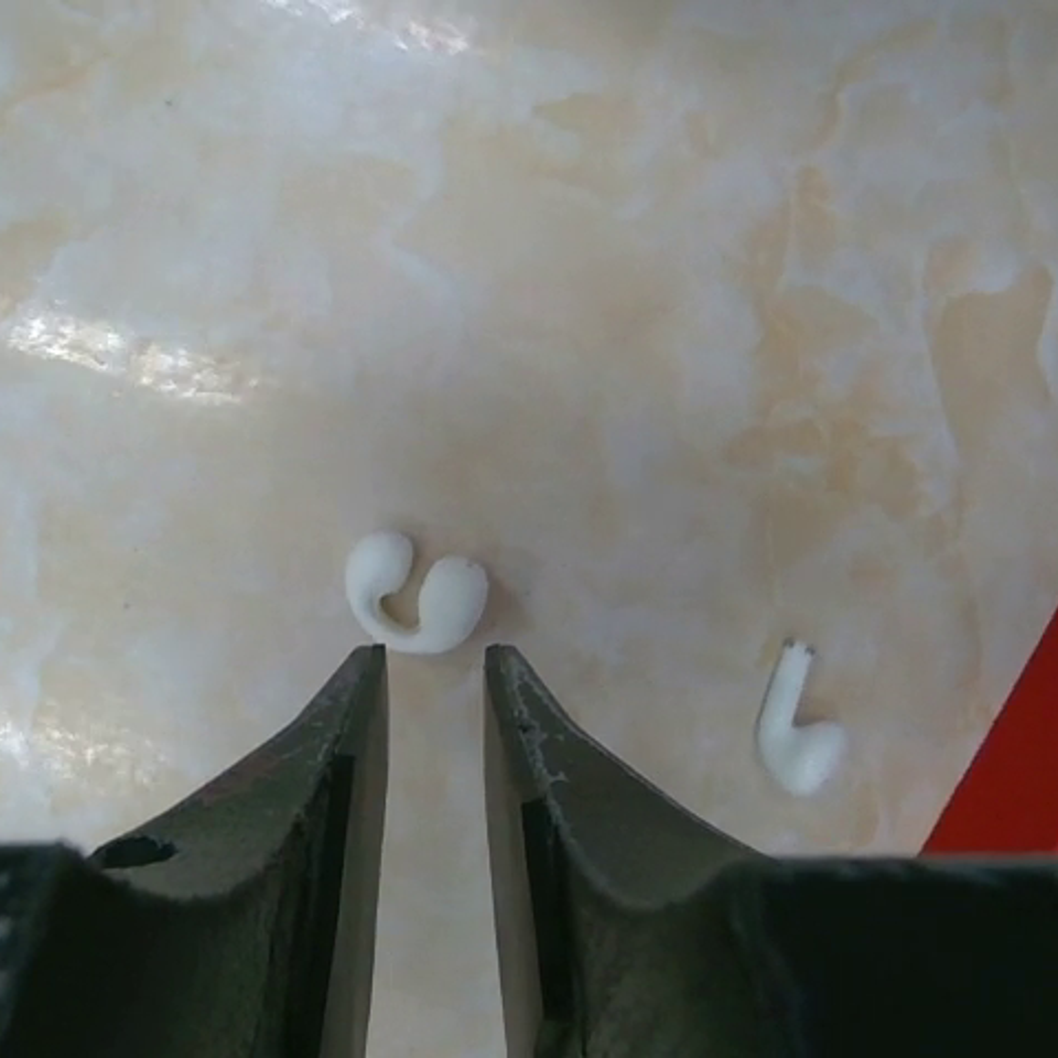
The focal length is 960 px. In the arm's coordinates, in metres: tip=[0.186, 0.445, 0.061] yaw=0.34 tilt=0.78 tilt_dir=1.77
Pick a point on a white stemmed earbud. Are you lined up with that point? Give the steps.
White stemmed earbud: at (450, 600)
Where the gripper would land if it went straight down: (411, 620)
Offset right in the image ≈ 0.008 m
Offset up in the image ≈ 0.004 m
Image right, in the arm's axes = (cos(yaw), sin(yaw)) = (cos(0.34), sin(0.34)) = (0.943, 0.333)
Image up, in the arm's axes = (-sin(yaw), cos(yaw)) = (-0.333, 0.943)
Move = offset right · image right + offset up · image up = 0.008 · (0.943, 0.333) + 0.004 · (-0.333, 0.943) = (0.006, 0.006) m
New position = tip + move = (0.186, 0.445) + (0.006, 0.006) = (0.192, 0.451) m
Distance to move = √(0.006² + 0.006²) = 0.008 m
Lined up (within 0.02 m)? 0.008 < 0.02, so yes
